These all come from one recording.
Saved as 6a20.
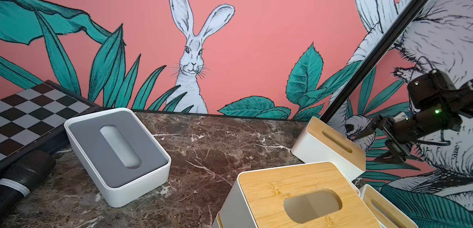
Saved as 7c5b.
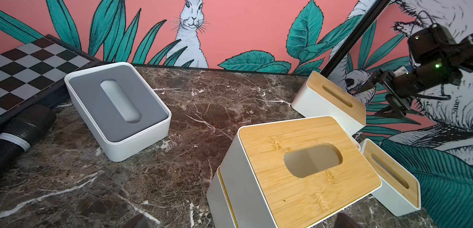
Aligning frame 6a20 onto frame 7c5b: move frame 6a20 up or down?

up

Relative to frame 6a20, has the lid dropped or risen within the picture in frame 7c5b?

risen

